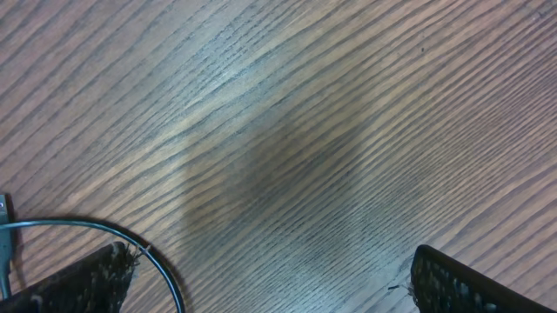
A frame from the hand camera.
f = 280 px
Point 439,99 is at a depth of 7.0 inches.
From the lens, point 498,98 is about 7.0 inches away.
From where the picture was taken, point 276,164 is about 7.1 inches away.
The picture puts point 286,123 at a depth of 7.0 inches.
The z-distance from the camera to point 309,200 is 7.2 inches.
Looking through the camera, point 126,89 is about 6.8 inches away.
By my estimate, point 234,106 is 6.9 inches from the camera.
